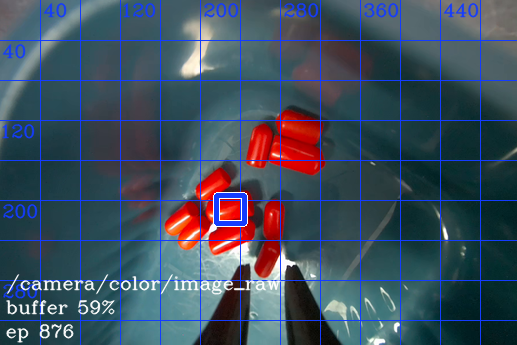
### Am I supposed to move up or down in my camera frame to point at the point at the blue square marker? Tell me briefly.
Up, in the image.

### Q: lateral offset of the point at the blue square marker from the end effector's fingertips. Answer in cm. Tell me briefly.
Close to 1.7 cm left.

